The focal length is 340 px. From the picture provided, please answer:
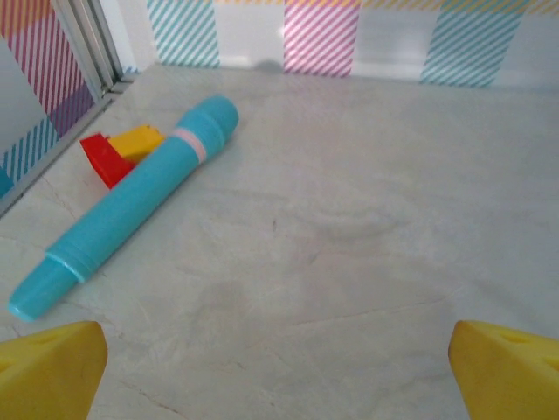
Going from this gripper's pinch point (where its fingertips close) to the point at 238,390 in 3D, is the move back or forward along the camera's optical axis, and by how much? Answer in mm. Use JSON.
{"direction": "forward", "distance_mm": 96}

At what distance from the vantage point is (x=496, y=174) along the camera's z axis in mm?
307

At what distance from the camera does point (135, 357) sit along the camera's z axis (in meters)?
0.20

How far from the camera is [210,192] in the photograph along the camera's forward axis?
0.967ft

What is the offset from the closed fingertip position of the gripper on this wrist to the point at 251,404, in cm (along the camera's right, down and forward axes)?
(-1.3, 6.9, 9.1)

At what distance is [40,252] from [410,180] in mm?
304

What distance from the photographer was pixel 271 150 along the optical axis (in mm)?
333

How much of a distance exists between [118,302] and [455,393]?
8.25 inches

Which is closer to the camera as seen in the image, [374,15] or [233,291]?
[233,291]

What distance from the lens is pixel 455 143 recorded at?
1.107 ft

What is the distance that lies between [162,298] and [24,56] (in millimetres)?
335

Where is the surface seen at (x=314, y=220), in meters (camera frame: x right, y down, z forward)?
(0.032, 0.007, 0.272)

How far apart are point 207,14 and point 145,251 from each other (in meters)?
0.32

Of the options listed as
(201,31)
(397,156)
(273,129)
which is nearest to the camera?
(397,156)

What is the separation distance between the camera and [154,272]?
24.1cm

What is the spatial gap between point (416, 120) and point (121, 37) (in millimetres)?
394

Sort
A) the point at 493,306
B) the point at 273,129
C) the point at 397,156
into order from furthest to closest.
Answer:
the point at 273,129, the point at 397,156, the point at 493,306

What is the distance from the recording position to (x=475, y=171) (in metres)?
0.31

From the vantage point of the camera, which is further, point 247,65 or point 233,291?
point 247,65

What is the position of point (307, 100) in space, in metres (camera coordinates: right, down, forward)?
(0.038, -0.129, 0.398)

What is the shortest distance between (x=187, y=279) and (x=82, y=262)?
67 mm

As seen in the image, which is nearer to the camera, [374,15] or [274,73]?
[374,15]

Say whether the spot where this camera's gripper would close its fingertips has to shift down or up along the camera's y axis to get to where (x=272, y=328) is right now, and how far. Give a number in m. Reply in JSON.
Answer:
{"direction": "down", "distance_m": 0.037}

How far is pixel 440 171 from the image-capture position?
311mm

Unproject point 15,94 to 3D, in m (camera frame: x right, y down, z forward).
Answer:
(-0.279, -0.125, 0.365)

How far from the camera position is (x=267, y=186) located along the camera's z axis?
0.30m

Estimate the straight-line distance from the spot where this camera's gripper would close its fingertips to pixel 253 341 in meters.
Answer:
0.12
